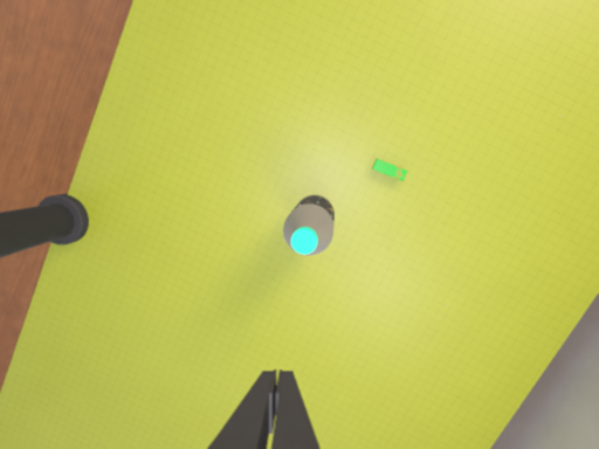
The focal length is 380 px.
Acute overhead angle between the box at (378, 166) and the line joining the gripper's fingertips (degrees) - 21°
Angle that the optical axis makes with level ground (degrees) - 78°
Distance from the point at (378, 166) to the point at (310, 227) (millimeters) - 207 mm
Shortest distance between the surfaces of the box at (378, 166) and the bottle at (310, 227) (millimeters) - 86 mm
